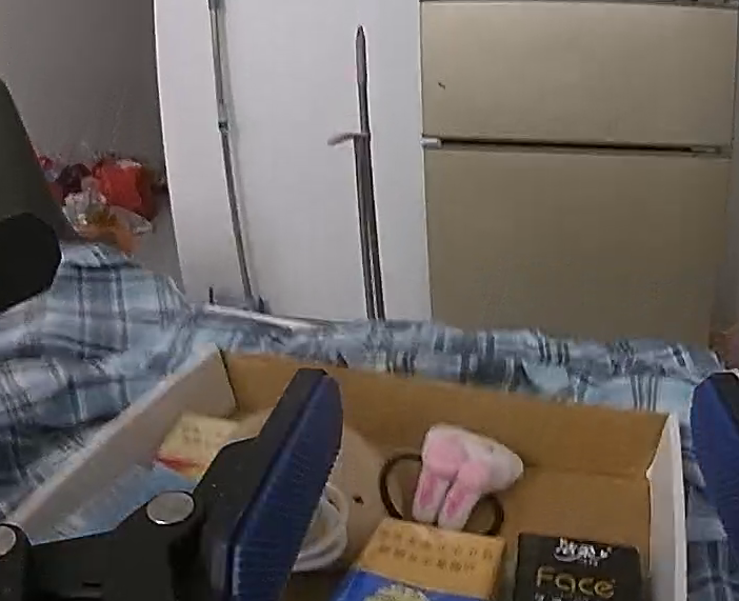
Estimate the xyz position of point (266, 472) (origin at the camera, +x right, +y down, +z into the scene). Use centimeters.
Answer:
(-1.6, 2.5, 9.3)

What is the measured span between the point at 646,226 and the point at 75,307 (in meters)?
0.902

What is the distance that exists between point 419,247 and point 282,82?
578mm

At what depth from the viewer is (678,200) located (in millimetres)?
980

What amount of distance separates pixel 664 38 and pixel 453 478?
880mm

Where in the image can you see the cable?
(330,526)

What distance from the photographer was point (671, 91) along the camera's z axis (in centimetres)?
91.0

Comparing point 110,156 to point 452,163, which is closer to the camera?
point 452,163

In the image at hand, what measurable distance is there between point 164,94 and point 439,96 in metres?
1.081

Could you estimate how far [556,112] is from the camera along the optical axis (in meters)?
0.989

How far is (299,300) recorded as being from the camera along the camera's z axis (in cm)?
194.2

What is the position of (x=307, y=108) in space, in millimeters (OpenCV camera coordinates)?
(-174, -499, 1665)

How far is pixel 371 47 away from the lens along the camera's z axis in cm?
153.9

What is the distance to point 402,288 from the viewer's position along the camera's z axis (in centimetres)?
179.2

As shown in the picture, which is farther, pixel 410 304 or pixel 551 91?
pixel 410 304

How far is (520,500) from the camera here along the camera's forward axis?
0.932 feet

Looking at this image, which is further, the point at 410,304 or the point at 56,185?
the point at 56,185

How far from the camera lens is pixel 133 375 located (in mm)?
384
